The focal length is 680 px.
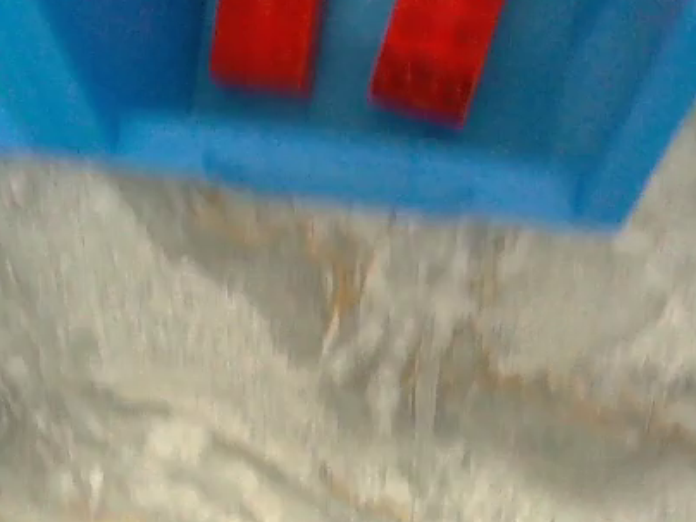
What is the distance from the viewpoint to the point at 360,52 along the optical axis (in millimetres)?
236

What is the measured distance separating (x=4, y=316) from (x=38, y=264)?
0.025 m

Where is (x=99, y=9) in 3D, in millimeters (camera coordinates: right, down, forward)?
(-63, -63, 173)

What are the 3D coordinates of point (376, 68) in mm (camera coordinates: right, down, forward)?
(9, -60, 216)

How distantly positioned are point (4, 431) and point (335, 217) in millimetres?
154

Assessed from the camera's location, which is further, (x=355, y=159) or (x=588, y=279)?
(x=588, y=279)

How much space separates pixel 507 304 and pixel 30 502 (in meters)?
0.197

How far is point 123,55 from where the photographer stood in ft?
0.616

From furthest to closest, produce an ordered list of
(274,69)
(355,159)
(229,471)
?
(229,471)
(274,69)
(355,159)

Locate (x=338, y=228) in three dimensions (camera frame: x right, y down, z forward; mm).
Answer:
(-4, -11, 241)

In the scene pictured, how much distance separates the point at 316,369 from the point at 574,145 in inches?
4.47

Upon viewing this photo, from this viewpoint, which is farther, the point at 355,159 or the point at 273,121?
the point at 273,121

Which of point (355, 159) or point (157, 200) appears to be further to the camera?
point (157, 200)

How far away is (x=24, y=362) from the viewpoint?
0.830ft

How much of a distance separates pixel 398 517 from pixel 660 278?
0.402 feet

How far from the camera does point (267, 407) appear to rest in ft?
0.794

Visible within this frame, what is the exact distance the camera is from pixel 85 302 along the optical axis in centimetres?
25.1

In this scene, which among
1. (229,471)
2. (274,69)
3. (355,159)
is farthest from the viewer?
(229,471)

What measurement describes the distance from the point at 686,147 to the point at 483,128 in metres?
0.067

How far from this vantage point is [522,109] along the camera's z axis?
0.231 m

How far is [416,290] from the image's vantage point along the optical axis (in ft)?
0.778

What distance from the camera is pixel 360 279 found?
239 millimetres

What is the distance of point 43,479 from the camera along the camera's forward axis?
0.825 feet
